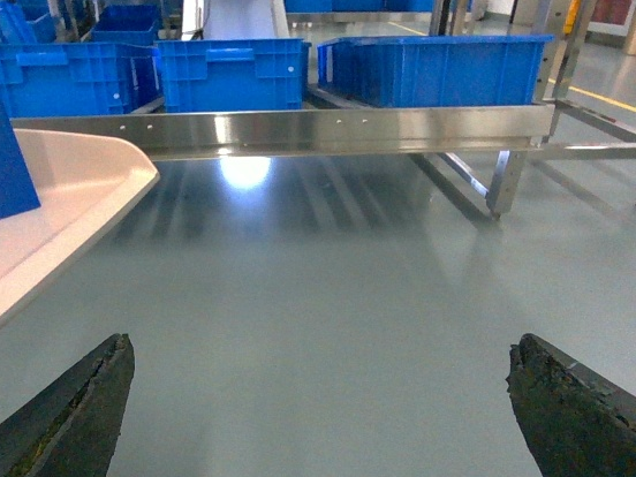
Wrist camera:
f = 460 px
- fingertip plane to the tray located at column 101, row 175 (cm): 25.7
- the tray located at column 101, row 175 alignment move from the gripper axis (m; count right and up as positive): (-0.147, -0.061)
